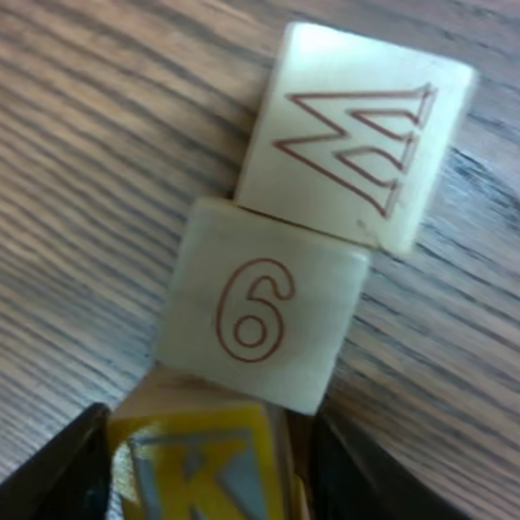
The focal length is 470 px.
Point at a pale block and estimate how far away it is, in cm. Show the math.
Location: (366, 98)
Edge pixels: (325, 231), (385, 43)
Size in pixels = sqrt((385 - 325)^2 + (231 - 43)^2) = 197 px
Real size ≈ 3.0 cm
Depth = focal length * real size / size in pixels = 470 * 3.0 / 197 = 7.2 cm
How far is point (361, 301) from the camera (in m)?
0.103
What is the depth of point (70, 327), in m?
0.117
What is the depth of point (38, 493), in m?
0.060
